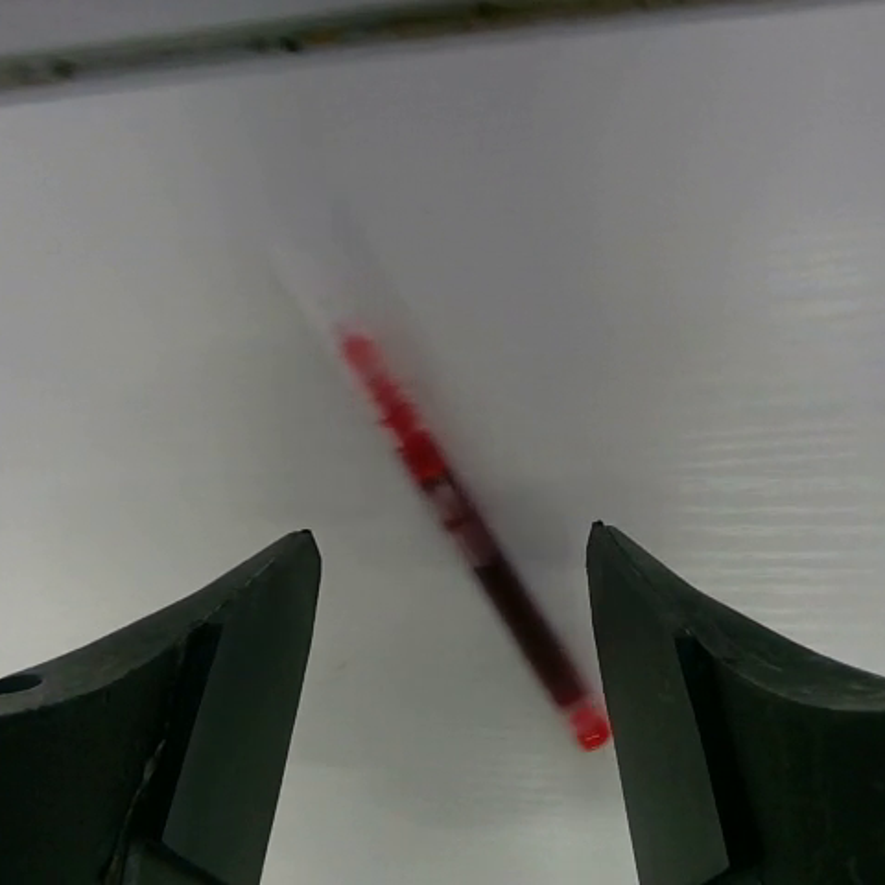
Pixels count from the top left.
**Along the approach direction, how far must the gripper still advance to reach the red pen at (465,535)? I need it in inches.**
Approximately 0.7 in.

